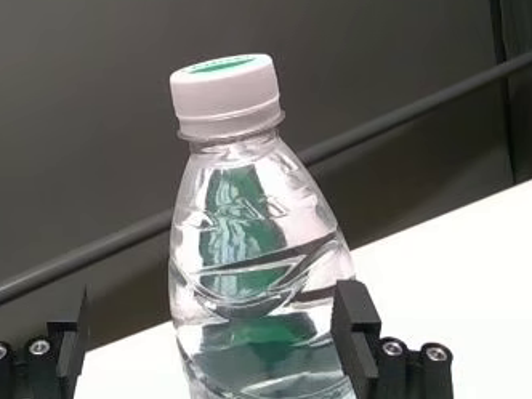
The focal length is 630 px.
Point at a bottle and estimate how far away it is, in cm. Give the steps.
Pixel: (258, 257)
Edge pixels: (171, 256), (343, 241)
Apparent size = √((343 - 171)² + (256 - 241)²) = 173 px
True size ≈ 5.2 cm
Distance = focal length × true size / apparent size = 630 × 5.2 / 173 = 18.9 cm
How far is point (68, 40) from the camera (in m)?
0.81
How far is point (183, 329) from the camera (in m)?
0.20
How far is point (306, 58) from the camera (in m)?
1.00
